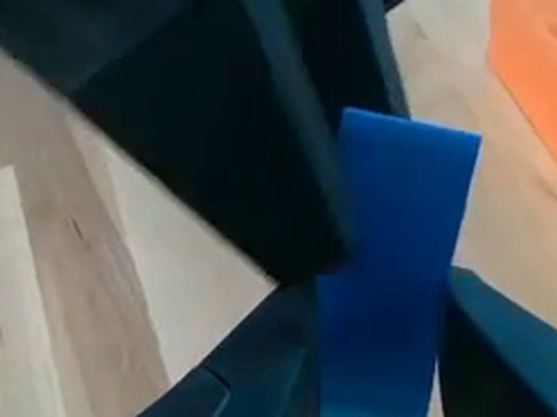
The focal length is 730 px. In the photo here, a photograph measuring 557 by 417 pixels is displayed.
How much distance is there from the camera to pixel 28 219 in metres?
0.36

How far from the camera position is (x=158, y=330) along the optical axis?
1.062 feet

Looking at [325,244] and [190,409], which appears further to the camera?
[325,244]

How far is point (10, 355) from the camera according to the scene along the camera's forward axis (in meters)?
0.33

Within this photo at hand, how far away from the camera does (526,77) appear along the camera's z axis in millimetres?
335

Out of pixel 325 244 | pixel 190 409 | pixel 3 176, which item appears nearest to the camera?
pixel 190 409

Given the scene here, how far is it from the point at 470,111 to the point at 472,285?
0.913ft

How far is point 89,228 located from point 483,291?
11.00 inches

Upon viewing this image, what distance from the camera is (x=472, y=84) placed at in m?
0.37

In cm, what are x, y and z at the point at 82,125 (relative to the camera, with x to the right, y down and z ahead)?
(-10.0, -4.3, 38.1)

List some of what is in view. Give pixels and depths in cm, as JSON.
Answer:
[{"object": "flat blue rectangular block", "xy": [388, 255], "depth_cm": 9.8}]

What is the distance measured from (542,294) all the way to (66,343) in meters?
0.21

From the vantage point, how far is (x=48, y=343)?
1.069 ft

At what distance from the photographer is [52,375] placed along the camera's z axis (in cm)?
31.9

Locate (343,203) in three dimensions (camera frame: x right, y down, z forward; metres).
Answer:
(0.009, -0.001, 0.097)

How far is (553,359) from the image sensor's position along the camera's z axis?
0.248 ft

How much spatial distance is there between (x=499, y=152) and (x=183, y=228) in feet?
0.51
